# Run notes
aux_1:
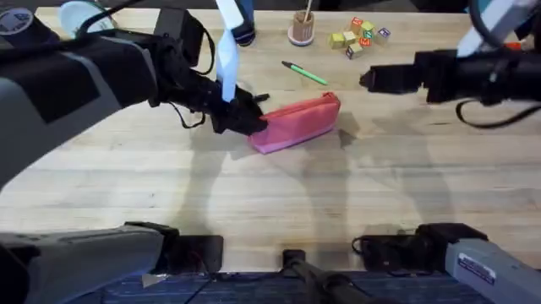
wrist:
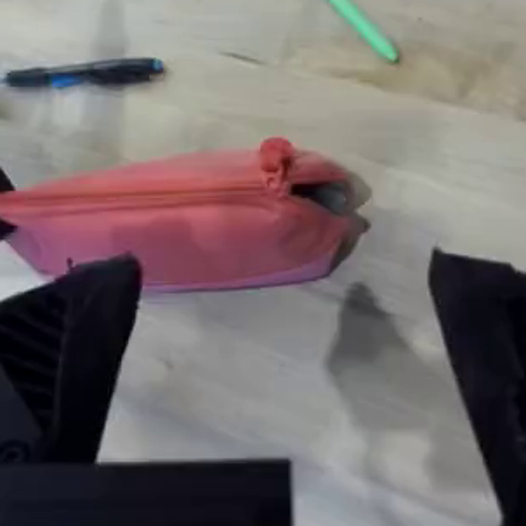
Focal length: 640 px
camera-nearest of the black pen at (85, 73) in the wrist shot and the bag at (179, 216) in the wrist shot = bag
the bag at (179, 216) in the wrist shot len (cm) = 21.9
